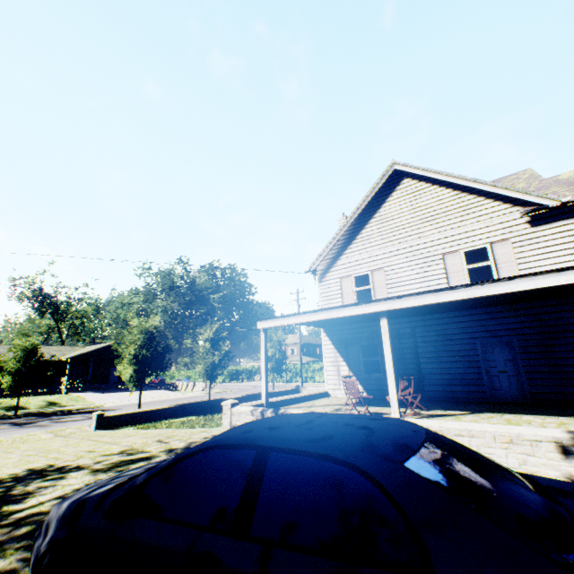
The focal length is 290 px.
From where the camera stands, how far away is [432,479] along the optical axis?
163 cm

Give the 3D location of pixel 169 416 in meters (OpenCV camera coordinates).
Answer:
(-7.80, 8.57, 18.98)

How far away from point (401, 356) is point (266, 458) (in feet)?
40.3

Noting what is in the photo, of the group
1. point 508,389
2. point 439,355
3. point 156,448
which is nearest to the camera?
point 156,448

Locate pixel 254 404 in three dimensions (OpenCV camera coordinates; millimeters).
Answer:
(-1213, 4336, 10633)

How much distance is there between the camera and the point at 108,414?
16.3 meters

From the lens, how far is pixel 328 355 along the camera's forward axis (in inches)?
596

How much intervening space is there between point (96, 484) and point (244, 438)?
2005mm

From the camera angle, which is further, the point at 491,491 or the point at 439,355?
the point at 439,355

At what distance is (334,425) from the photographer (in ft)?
7.60

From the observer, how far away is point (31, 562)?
2.59 m

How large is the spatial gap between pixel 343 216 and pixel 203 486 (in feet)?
70.4

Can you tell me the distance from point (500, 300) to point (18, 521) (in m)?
13.2

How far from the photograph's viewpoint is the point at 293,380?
163ft

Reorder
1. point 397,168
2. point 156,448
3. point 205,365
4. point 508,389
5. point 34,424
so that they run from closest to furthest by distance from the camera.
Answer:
point 156,448, point 508,389, point 397,168, point 34,424, point 205,365

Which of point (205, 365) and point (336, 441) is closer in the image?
point (336, 441)

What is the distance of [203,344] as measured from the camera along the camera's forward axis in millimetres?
25312

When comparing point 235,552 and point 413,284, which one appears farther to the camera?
point 413,284

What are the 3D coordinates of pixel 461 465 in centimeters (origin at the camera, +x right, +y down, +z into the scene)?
(113, 115, 185)

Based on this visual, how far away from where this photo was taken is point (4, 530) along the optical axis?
4.10 meters

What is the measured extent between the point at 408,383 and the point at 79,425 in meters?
19.6

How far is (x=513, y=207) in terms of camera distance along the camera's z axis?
11.4 metres

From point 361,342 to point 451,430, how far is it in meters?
8.32
